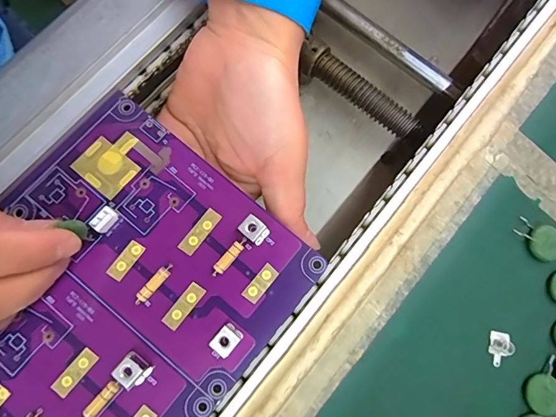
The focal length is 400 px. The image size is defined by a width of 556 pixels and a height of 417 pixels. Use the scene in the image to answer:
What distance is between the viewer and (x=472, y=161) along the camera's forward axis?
0.19 metres

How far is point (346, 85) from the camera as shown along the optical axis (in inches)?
11.49

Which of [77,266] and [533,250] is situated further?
[77,266]

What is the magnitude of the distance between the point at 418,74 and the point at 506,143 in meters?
0.13

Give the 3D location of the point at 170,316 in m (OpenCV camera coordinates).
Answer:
(-0.051, 0.051, 0.193)

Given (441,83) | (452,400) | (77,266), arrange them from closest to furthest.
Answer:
(452,400)
(77,266)
(441,83)

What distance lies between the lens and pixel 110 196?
0.21 meters

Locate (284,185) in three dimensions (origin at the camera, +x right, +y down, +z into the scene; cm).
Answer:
(0.3, -1.1, 19.7)

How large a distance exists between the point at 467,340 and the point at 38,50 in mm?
252

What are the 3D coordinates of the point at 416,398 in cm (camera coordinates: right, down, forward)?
(6.2, 8.5, 17.3)

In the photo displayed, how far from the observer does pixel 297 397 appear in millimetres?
169

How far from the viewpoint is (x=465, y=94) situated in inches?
8.47

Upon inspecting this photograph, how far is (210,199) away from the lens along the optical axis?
20.4 cm

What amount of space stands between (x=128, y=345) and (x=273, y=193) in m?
0.10

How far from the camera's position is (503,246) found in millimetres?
182

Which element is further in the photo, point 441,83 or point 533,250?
point 441,83

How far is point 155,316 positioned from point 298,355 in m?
0.07

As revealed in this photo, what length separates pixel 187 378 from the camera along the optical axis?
18.7 cm

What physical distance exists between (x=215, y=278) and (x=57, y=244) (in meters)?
0.07

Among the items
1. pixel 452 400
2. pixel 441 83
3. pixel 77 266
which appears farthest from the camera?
pixel 441 83

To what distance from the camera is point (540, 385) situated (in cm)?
16.7

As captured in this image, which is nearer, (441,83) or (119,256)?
(119,256)
